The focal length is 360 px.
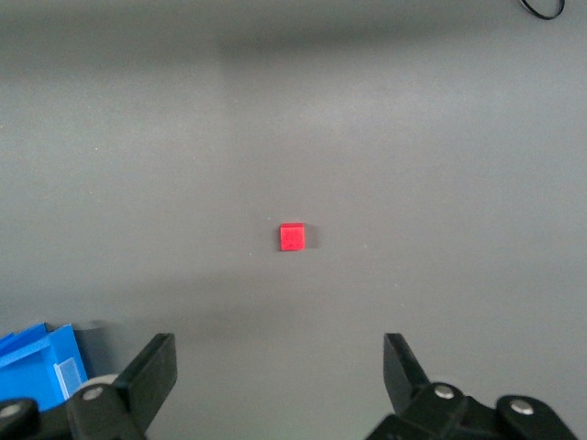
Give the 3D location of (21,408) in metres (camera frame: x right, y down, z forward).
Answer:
(-0.076, 0.052, 0.097)

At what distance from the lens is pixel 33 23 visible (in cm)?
52.7

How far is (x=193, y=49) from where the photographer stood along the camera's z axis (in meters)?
0.537

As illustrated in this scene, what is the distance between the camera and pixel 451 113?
0.560 m

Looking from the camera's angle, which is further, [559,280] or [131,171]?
[559,280]

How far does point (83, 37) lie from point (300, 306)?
0.542 metres

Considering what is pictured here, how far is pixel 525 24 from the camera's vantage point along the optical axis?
0.541 m

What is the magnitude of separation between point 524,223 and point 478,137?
166 mm

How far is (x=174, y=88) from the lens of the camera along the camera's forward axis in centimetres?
54.5

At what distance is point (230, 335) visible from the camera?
1.998 feet

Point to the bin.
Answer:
(41, 367)

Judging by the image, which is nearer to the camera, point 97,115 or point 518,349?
point 97,115

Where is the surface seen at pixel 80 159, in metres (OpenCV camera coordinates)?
(-0.342, -0.099, 0.558)

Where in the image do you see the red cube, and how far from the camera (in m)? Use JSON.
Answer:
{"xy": [293, 238], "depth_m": 0.551}

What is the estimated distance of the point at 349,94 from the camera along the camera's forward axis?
55.2 cm

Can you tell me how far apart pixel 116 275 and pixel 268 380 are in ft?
1.038

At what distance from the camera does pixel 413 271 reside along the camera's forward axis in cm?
59.8

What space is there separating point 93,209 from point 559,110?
767 millimetres
